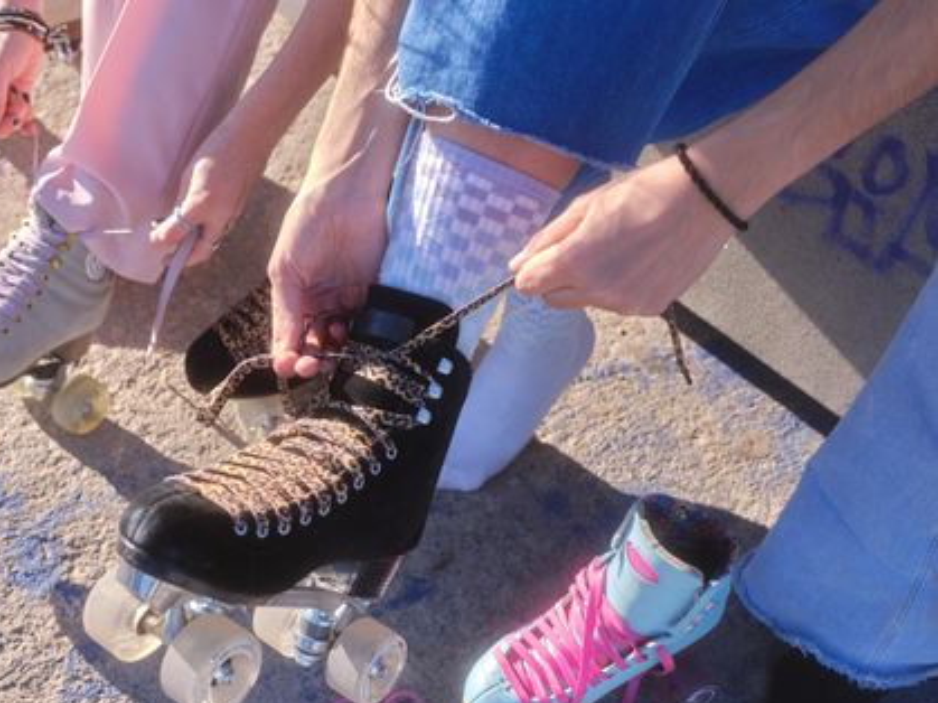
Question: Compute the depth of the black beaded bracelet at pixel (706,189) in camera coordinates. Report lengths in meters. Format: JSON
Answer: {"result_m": 1.312}

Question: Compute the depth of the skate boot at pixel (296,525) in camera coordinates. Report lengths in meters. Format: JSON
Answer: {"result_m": 1.354}

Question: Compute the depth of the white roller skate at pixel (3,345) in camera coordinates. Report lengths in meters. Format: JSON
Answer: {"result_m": 1.617}

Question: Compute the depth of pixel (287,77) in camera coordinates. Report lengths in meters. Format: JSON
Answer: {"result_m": 1.532}

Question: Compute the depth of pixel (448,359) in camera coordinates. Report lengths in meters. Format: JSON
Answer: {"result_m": 1.386}

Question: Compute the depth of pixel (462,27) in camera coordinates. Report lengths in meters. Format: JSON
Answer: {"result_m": 1.310}

